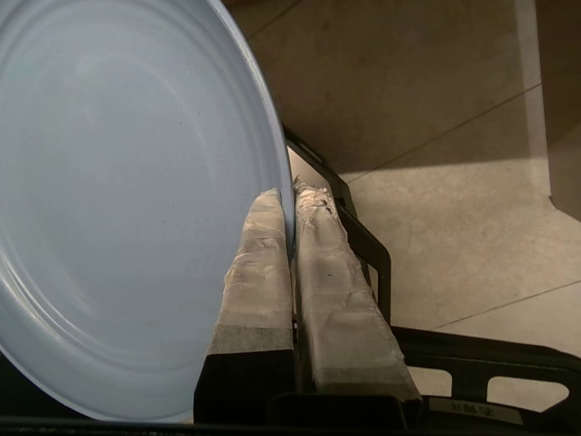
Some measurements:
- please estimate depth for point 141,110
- 157 millimetres
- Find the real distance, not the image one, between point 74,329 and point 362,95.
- 639 millimetres
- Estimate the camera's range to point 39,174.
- 177 millimetres
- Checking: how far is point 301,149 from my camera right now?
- 526 millimetres
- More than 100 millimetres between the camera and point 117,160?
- Yep
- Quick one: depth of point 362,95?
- 712 millimetres
